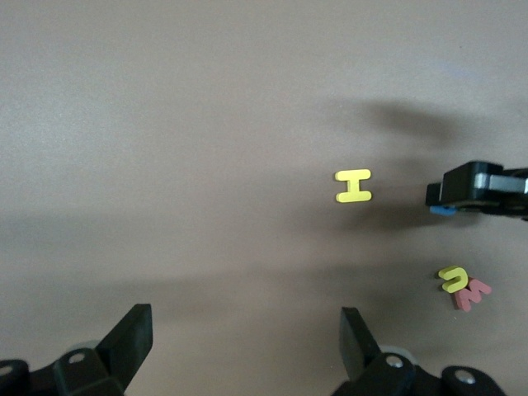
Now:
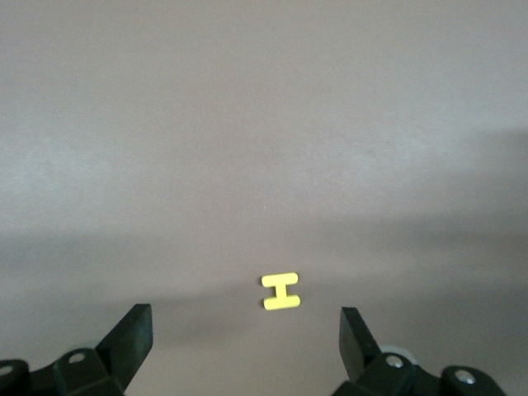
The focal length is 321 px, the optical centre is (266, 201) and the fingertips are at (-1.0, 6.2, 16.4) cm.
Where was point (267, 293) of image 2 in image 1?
[341, 187]
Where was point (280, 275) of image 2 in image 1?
[354, 171]
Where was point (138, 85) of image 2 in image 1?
out of view
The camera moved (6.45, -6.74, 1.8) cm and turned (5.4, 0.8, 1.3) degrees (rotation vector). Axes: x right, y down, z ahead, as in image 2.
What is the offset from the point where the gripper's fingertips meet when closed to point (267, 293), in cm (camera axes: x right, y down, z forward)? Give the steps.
Same point in image 1: (341, 187)
Lens distortion: small
Without the rotation = (341, 187) rotated by (-5.4, -0.8, -1.3) degrees = (336, 216)
Parallax in y = 216 − 293 = -77 px
Pixels from centre = 216 − 201 = 15 px
Depth = (focal length × move down − pixels from centre × move ahead) ÷ parallax = (321 × (-6.74) − 15 × 1.8) ÷ (-77) = (-2163.54 − 27) ÷ (-77) = -2190.54 ÷ (-77) = 28.4 cm
Right of the camera = (x − centre x) × depth ÷ focal length = (267 − 266) × 28.4 ÷ 321 = 0.1 cm
Down from the camera = (y − centre y) × depth ÷ focal length = (293 − 201) × 28.4 ÷ 321 = 8.1 cm
Offset = (right, down, depth) − fingertips = (0.1, 8.1, 28.4) − (-1.0, 6.2, 16.4) = (1.1, 1.9, 12.0) cm
If I closed now, would that point be between the fingertips? no
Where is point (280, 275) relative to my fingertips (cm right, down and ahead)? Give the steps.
Same point in image 1: (354, 171)
Lens distortion: small
Without the rotation = (354, 171) rotated by (-5.4, -0.8, -1.3) degrees = (348, 199)
Parallax in y = 199 − 275 = -76 px
Pixels from centre = 199 − 201 = -2 px
Depth = (focal length × move down − pixels from centre × move ahead) ÷ parallax = (321 × (-6.74) − (-2) × 1.8) ÷ (-76) = (-2163.54 − (-3.6)) ÷ (-76) = -2159.94 ÷ (-76) = 28.4 cm
Right of the camera = (x − centre x) × depth ÷ focal length = (280 − 266) × 28.4 ÷ 321 = 1.2 cm
Down from the camera = (y − centre y) × depth ÷ focal length = (275 − 201) × 28.4 ÷ 321 = 6.5 cm
Offset = (right, down, depth) − fingertips = (1.2, 6.5, 28.4) − (-1.0, 6.2, 16.4) = (2.2, 0.3, 12.0) cm
If I closed now, would that point be between the fingertips? no
